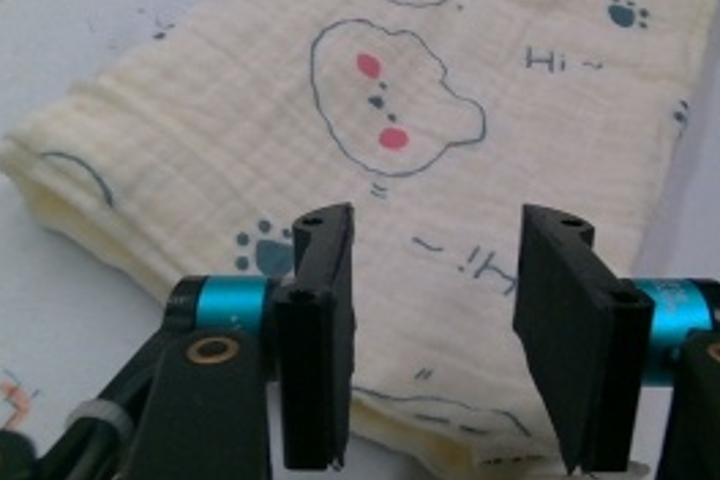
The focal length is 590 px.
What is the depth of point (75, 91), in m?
0.149
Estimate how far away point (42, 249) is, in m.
0.141
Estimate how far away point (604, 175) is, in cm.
17.6
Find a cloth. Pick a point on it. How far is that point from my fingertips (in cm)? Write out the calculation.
Where the fingertips would meet: at (430, 265), depth ~ 11.4 cm
Cloth: at (432, 72), depth ~ 19.3 cm
Ahead = object depth - fingertip depth = 19.3 - 11.4 = 7.9 cm
Right of the fingertips ~ 0.8 cm
Down from the fingertips ~ -5.8 cm
Distance = sqrt(ahead**2 + right**2 + down**2) = sqrt(7.9**2 + 0.8**2 + (-5.8)**2) = 9.8 cm
